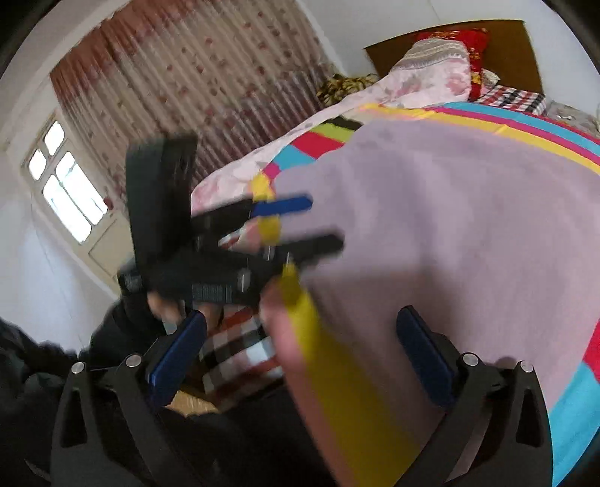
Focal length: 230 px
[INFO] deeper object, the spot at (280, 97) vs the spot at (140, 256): the spot at (280, 97)
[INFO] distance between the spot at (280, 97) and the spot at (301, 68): 0.40 meters
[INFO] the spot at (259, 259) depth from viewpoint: 0.14 meters
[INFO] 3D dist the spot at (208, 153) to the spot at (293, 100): 0.93 meters
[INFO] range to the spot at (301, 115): 1.95 meters
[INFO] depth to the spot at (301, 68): 1.74 meters
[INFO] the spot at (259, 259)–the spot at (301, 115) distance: 2.21 meters
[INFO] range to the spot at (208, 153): 1.79 meters
